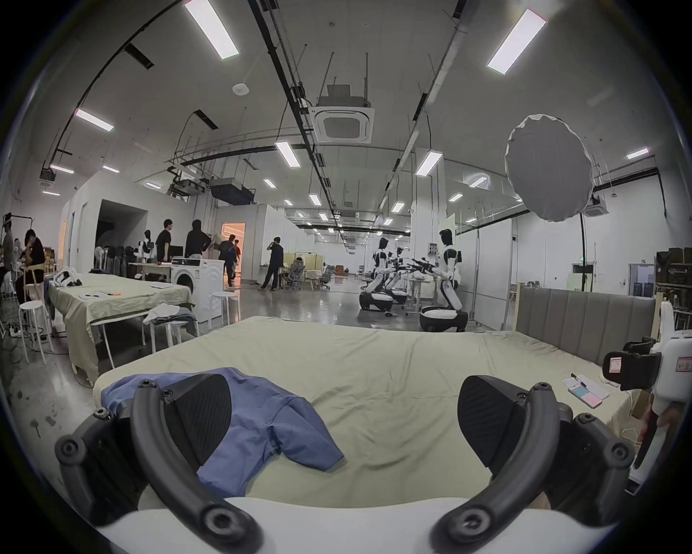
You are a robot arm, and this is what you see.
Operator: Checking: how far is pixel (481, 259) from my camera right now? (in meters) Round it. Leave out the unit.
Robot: 3.27
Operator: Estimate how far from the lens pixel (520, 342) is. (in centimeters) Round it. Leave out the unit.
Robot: 94
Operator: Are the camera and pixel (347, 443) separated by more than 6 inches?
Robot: Yes.
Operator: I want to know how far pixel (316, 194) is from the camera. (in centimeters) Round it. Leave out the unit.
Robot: 790
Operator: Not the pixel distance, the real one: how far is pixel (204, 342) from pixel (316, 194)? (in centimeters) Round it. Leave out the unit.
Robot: 806
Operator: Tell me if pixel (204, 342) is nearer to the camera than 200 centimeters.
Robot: Yes.
